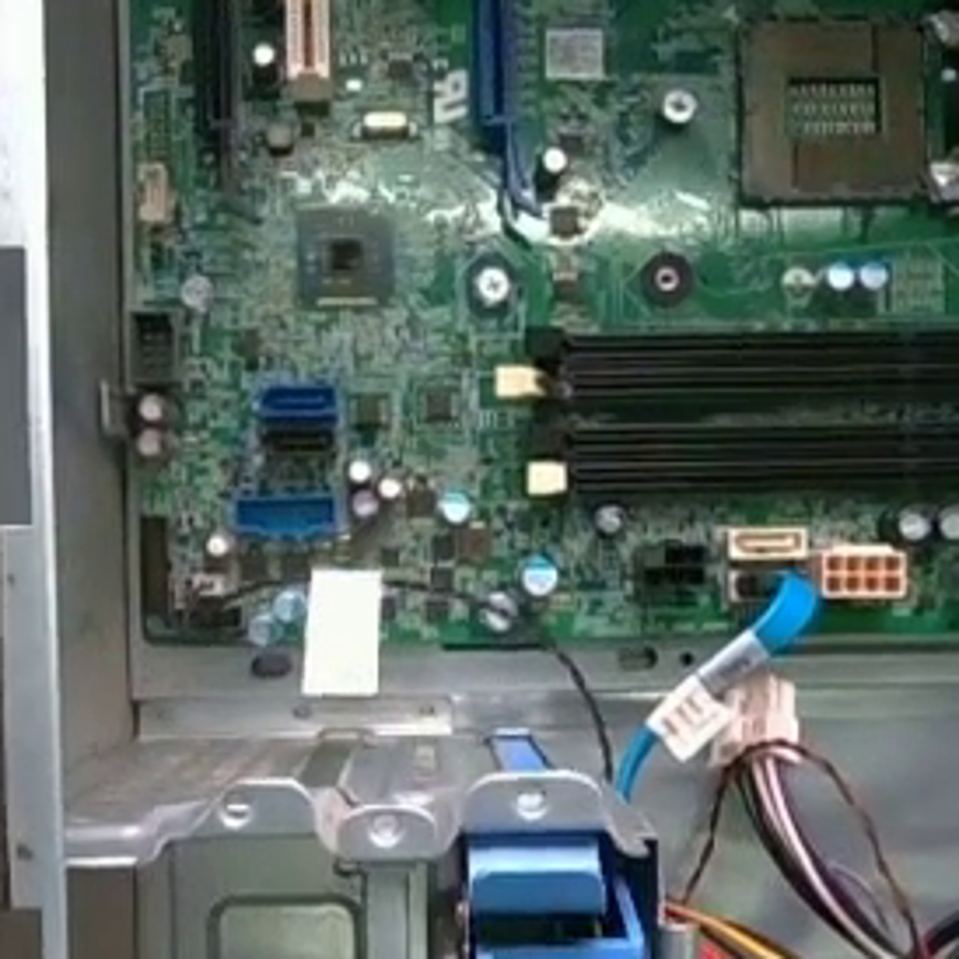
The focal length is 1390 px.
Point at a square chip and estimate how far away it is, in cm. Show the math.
Position in the image: (834, 89)
Endpoints: (743, 113), (925, 113)
Apparent span = 925 - 743 = 182 px
True span: about 4.1 cm
Depth = focal length * true span / apparent span = 1390 * 4.1 / 182 = 31.3 cm
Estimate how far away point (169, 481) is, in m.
0.31
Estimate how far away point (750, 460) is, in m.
0.31
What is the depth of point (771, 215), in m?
0.31
